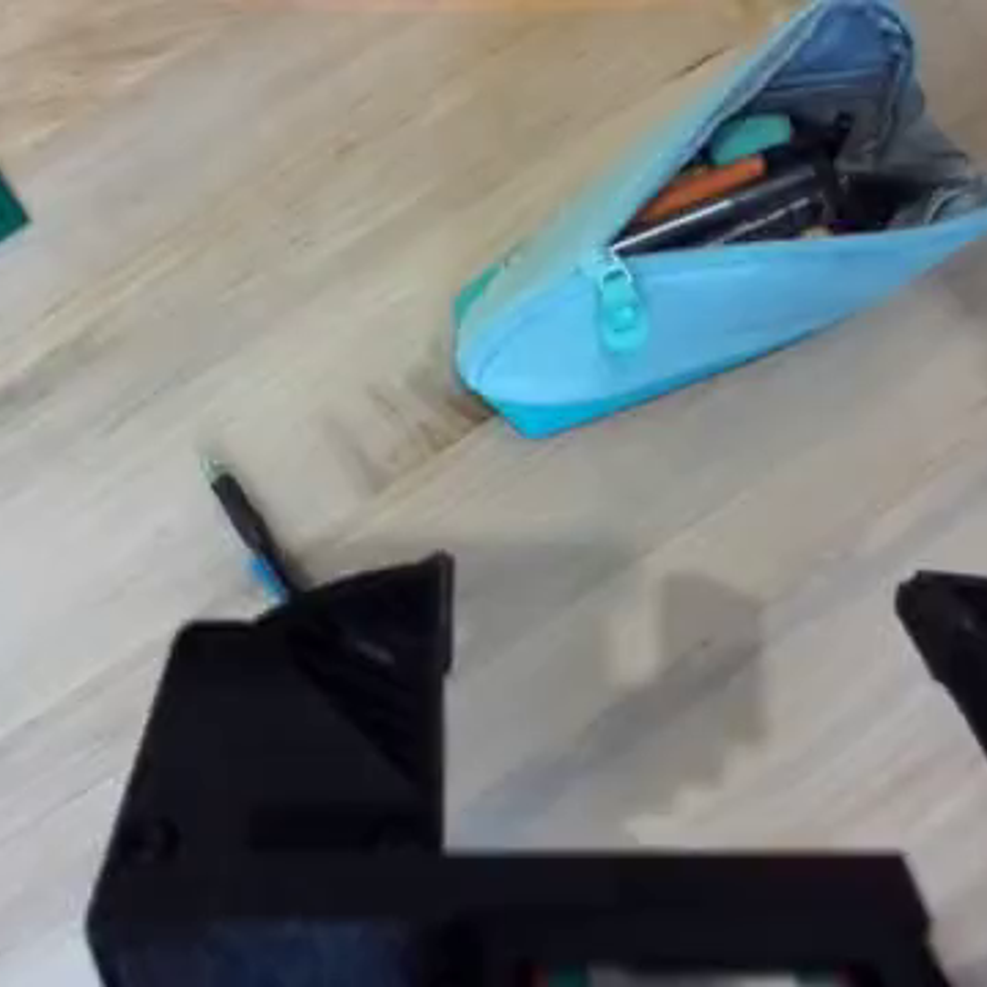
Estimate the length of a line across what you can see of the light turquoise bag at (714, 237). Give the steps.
Physical size ≈ 23.0 cm
Opposite edges: (478, 392), (923, 101)
Apparent size = √((923 − 478)² + (392 − 101)²) = 532 px
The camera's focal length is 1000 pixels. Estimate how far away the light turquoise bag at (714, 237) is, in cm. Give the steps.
Distance = focal length × physical size ÷ apparent size = 1000 × 23.0 ÷ 532 = 43.2 cm
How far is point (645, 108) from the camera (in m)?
0.482
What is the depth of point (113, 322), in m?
0.462
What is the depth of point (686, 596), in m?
0.454
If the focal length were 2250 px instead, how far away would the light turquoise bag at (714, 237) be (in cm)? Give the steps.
Distance = focal length × physical size ÷ apparent size = 2250 × 23.0 ÷ 532 = 97.3 cm
